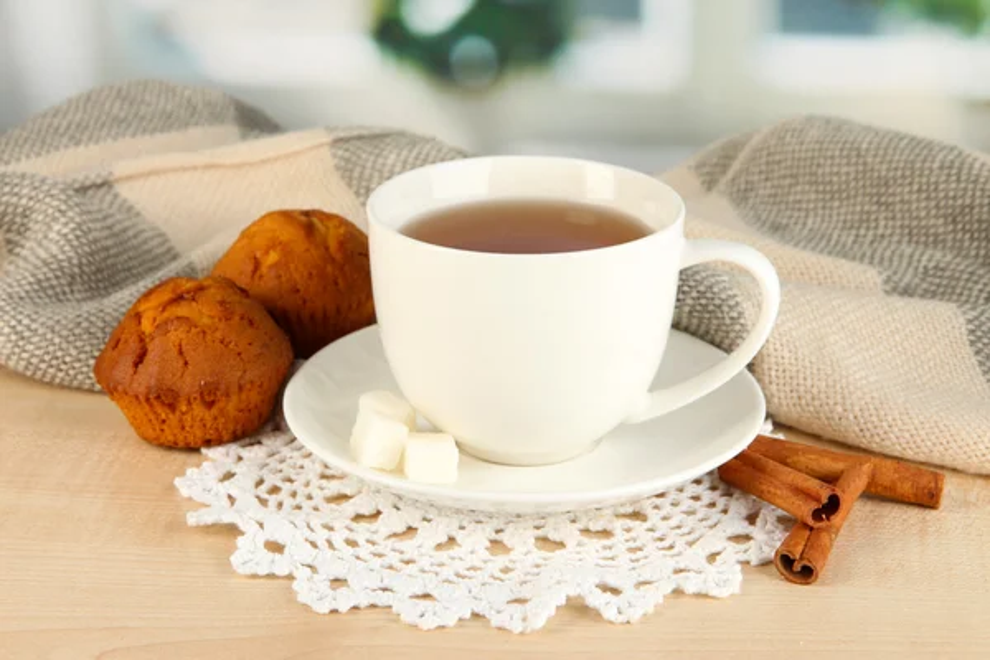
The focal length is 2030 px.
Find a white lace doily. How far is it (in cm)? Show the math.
Pixel: (472, 545)
Endpoints: (190, 520), (769, 560)
Size in the image = sqrt((769 - 190)^2 + (560 - 520)^2) = 580 px
Actual size ≈ 16.6 cm
Distance = focal length * actual size / size in the image = 2030 * 16.6 / 580 = 58.1 cm
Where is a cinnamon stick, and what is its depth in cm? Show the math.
Pixel: (839, 462)
Endpoints: (751, 444), (941, 492)
Size in the image = sqrt((941 - 751)^2 + (492 - 444)^2) = 196 px
Actual size ≈ 5.9 cm
Distance = focal length * actual size / size in the image = 2030 * 5.9 / 196 = 61.1 cm
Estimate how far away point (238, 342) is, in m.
0.63
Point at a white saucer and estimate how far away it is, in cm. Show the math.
Pixel: (535, 485)
Endpoints: (287, 419), (743, 446)
Size in the image = sqrt((743 - 287)^2 + (446 - 419)^2) = 457 px
Actual size ≈ 13.6 cm
Distance = focal length * actual size / size in the image = 2030 * 13.6 / 457 = 60.4 cm
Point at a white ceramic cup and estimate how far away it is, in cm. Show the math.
Pixel: (540, 309)
Endpoints: (375, 296), (771, 325)
Size in the image = sqrt((771 - 375)^2 + (325 - 296)^2) = 397 px
Actual size ≈ 11.4 cm
Distance = focal length * actual size / size in the image = 2030 * 11.4 / 397 = 58.3 cm
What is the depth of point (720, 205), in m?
0.80
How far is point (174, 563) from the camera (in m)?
0.57
